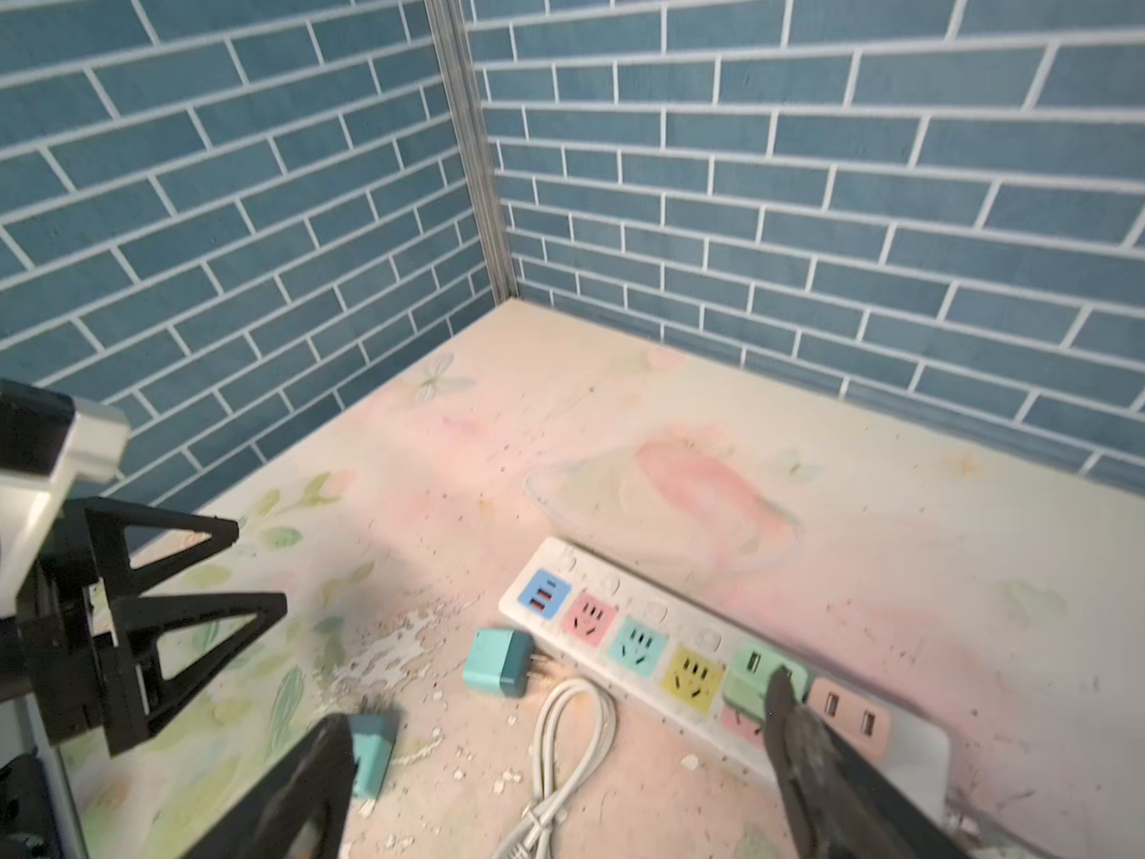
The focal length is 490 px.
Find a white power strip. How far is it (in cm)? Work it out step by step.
Position in the image: (659, 652)
Endpoints: (705, 742), (757, 637)
Size in pixels = sqrt((757 - 705)**2 + (742 - 637)**2) = 117 px
Real size ~ 8.0 cm
Distance = focal length * real size / size in pixels = 490 * 8.0 / 117 = 33.5 cm
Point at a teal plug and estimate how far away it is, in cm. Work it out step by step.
Position in the image: (496, 666)
Endpoints: (468, 657), (528, 666)
Size in pixels = sqrt((528 - 468)**2 + (666 - 657)**2) = 61 px
Real size ~ 4.7 cm
Distance = focal length * real size / size in pixels = 490 * 4.7 / 61 = 37.8 cm
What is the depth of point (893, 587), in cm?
40.2
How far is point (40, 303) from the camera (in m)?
0.458
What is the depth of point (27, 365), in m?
0.467
